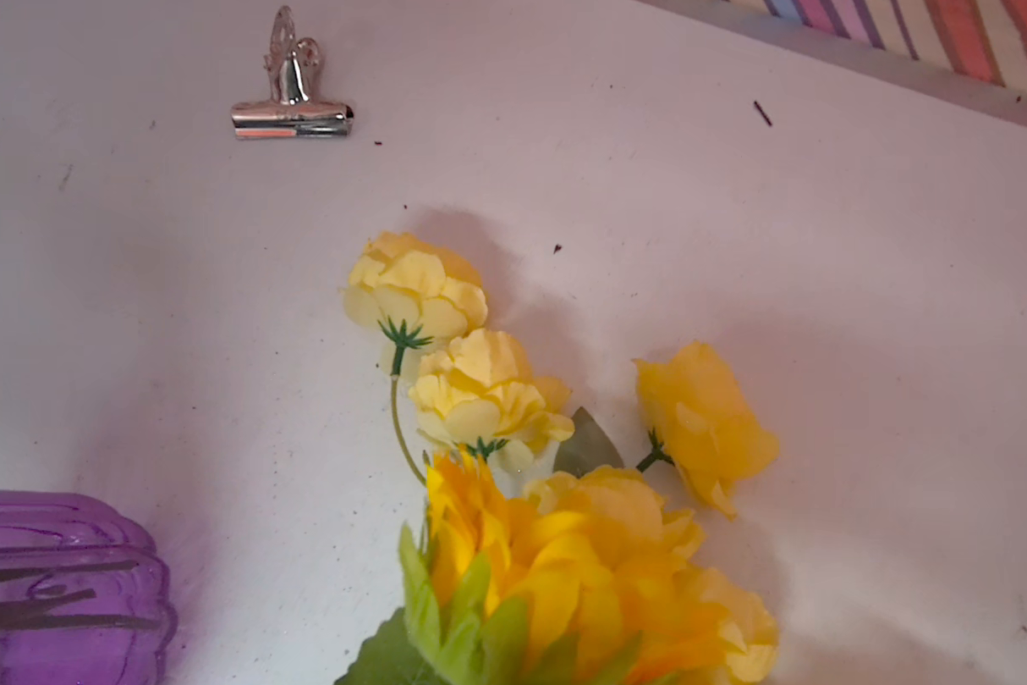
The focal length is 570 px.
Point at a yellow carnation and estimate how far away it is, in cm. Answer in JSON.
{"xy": [719, 446], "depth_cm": 19.0}
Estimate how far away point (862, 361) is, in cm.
23.3
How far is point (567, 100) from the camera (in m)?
0.280
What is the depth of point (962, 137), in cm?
25.4
